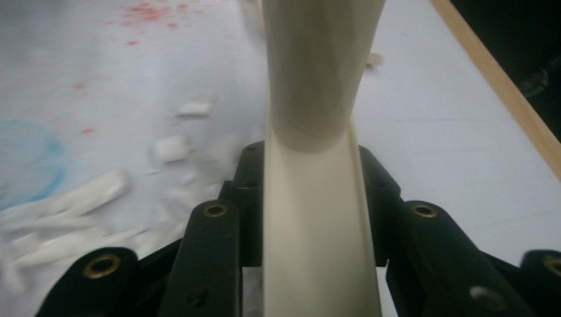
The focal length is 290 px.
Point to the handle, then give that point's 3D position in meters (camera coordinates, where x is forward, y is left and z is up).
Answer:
[318,218], at (0.076, -0.010, -0.016)

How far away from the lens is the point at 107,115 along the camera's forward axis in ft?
0.49

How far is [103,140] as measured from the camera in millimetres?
142

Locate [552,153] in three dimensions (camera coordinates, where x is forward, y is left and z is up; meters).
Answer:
(0.303, -0.289, 0.005)

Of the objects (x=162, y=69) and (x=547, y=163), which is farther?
(x=547, y=163)

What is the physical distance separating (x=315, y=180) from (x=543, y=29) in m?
1.52

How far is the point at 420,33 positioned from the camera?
0.31m

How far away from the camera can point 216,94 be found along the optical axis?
17.9cm

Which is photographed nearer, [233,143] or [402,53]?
[233,143]

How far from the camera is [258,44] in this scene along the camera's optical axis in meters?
0.22

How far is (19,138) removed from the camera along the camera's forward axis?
13.1cm

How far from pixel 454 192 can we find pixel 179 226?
7.33 inches

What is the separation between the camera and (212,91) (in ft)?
0.59

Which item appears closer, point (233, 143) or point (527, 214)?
point (233, 143)

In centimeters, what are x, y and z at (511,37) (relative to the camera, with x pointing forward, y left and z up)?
(113.5, -92.0, 48.1)

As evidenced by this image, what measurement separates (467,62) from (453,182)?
0.18 meters

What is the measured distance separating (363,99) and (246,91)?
93mm

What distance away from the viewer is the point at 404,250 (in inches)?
2.65
